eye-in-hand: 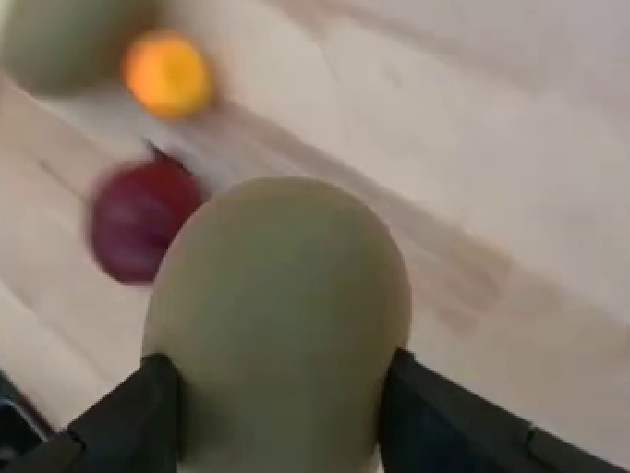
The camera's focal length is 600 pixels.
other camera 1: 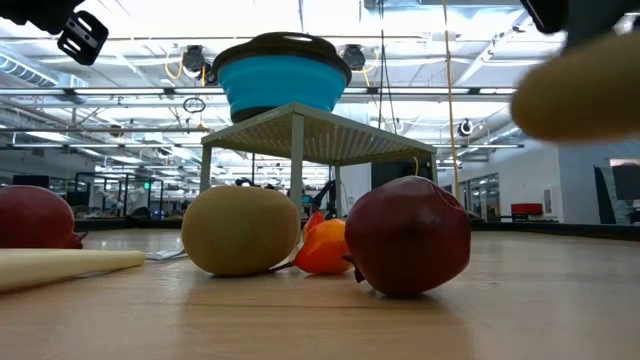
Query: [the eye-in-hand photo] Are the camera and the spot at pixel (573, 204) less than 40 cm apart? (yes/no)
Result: Yes
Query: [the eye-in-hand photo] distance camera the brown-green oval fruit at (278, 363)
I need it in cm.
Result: The camera depth at the brown-green oval fruit at (278, 363) is 9.2 cm.
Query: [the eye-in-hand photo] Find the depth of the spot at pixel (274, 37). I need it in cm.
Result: The spot at pixel (274, 37) sits 22.5 cm from the camera.
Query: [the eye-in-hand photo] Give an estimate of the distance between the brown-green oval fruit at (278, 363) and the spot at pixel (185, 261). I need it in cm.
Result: Taking depth into account, the brown-green oval fruit at (278, 363) and the spot at pixel (185, 261) are 2.3 cm apart.
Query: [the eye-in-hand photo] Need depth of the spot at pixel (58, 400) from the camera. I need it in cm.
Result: The spot at pixel (58, 400) sits 27.8 cm from the camera.
